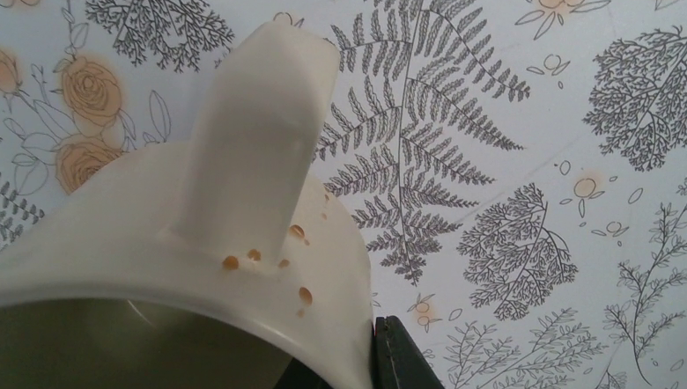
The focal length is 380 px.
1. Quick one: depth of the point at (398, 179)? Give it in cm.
17.0
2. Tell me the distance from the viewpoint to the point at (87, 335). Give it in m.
0.122
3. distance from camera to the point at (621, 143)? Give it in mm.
156
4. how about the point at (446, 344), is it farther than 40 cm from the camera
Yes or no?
no
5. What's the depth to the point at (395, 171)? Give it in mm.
169
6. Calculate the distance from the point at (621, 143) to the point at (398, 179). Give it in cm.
9.4
